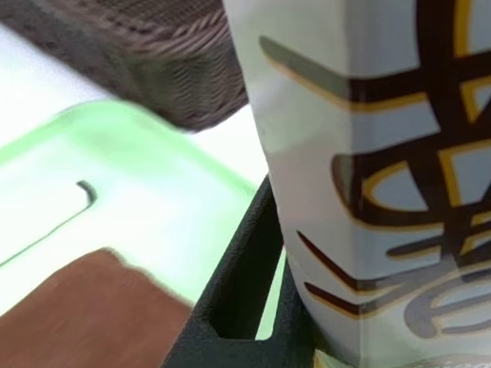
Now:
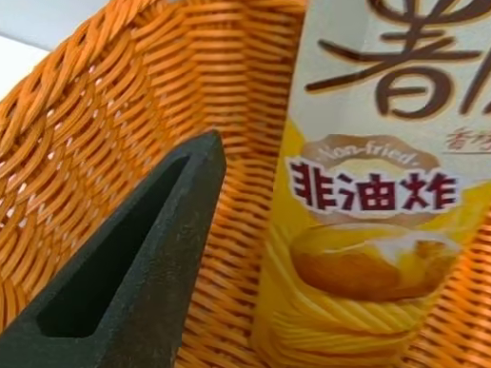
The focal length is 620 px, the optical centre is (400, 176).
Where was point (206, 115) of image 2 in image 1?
out of view
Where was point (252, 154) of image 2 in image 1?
out of view
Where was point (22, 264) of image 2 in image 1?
out of view
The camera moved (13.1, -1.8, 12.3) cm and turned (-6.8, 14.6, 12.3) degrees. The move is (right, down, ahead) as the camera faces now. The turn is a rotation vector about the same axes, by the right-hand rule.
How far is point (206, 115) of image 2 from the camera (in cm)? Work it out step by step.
In image 1: out of view, so can't triangulate
Estimated depth ~ 29.1 cm
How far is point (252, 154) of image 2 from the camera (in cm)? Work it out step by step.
In image 1: out of view, so can't triangulate
Estimated depth ~ 30.6 cm
